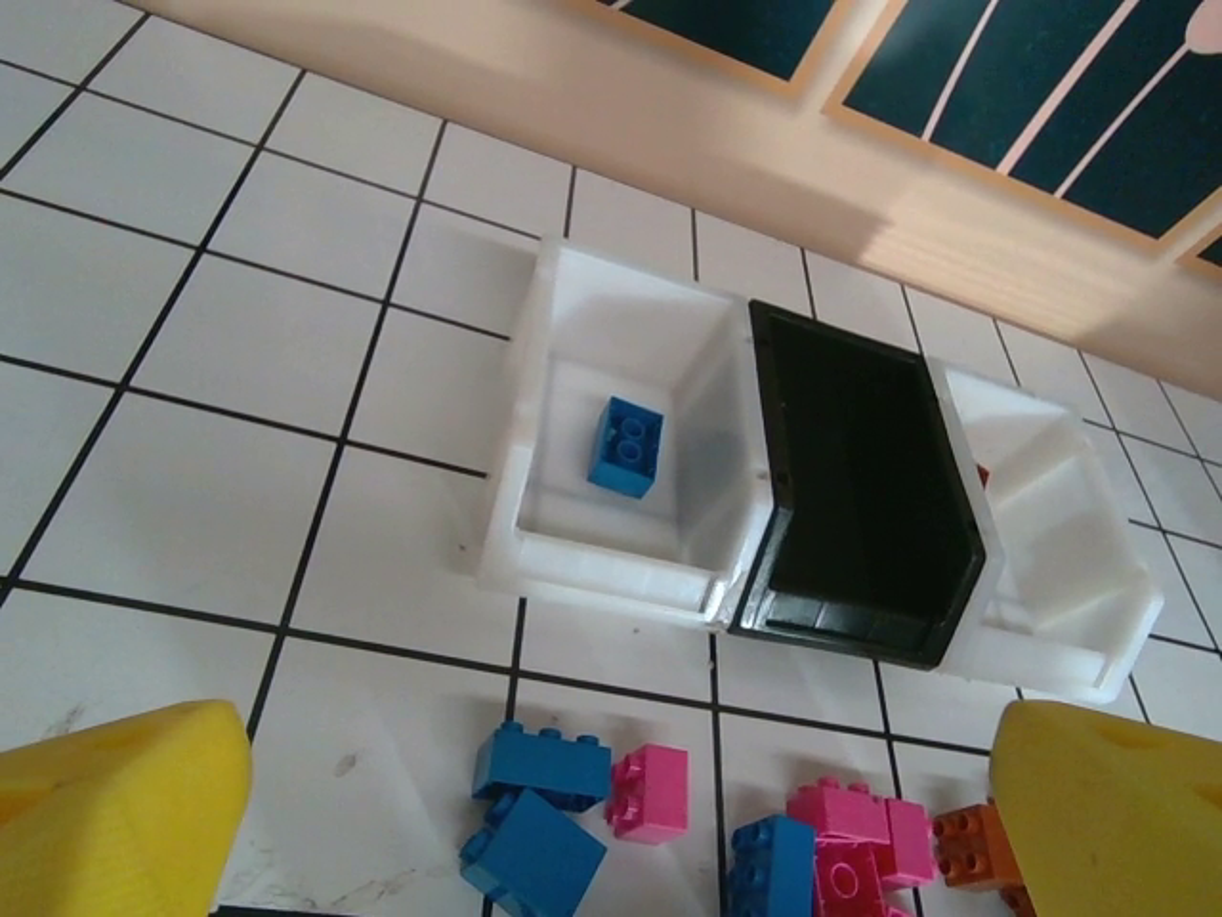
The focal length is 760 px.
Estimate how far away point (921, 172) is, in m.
0.579
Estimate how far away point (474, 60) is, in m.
0.522
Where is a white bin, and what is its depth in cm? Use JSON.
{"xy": [604, 329], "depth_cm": 42.7}
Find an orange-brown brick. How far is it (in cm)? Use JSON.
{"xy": [974, 851], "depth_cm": 34.1}
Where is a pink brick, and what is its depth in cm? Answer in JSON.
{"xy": [646, 803], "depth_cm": 29.4}
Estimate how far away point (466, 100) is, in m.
0.545
